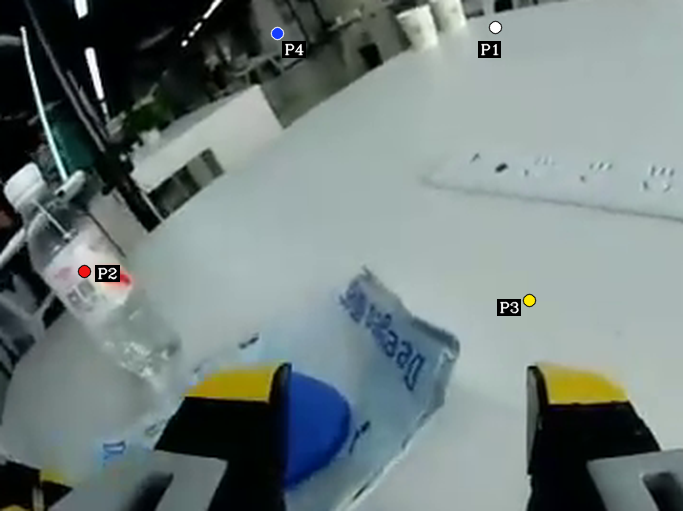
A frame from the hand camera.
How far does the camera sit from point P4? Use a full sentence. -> Along the camera's viewing axis, point P4 is 4367 mm out.
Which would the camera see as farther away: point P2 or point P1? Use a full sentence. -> Of point P2 and point P1, the camera is farther from point P1.
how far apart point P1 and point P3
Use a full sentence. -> The Euclidean distance from point P1 to point P3 measures 673 mm.
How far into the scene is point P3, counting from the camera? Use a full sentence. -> From the viewpoint of this photo, point P3 is 172 mm away.
